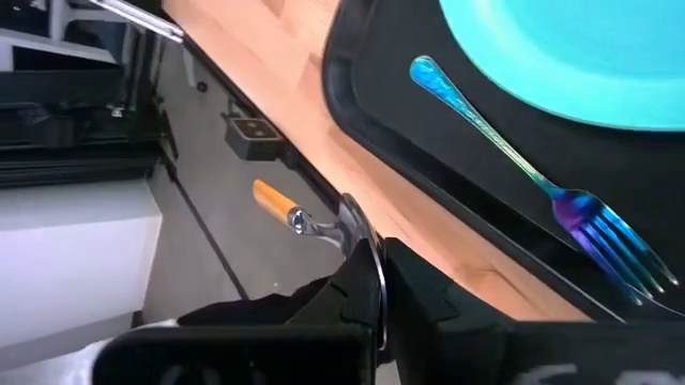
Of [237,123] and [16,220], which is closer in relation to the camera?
[237,123]

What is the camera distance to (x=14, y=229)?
2.29 metres

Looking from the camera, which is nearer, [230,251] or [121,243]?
[230,251]

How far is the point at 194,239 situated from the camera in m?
2.59

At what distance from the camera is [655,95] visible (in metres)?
0.17

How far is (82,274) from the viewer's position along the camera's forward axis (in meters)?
2.77

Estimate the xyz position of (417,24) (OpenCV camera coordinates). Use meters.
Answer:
(0.055, -0.135, 0.277)

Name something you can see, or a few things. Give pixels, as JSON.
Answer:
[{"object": "orange handle", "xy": [275, 200]}]

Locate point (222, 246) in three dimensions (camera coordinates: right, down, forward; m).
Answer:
(-0.845, 0.357, 2.306)

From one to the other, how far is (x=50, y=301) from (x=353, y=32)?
3.48 meters

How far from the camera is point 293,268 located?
70.27 inches

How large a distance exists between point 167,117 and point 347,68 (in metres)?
2.89

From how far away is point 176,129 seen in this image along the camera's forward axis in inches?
105.24

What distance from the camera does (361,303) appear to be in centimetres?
6.5

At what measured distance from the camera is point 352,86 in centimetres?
32.8

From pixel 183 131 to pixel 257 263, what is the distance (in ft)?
4.11

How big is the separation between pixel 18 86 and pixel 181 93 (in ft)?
6.93

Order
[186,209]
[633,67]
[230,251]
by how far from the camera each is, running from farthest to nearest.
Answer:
[186,209]
[230,251]
[633,67]
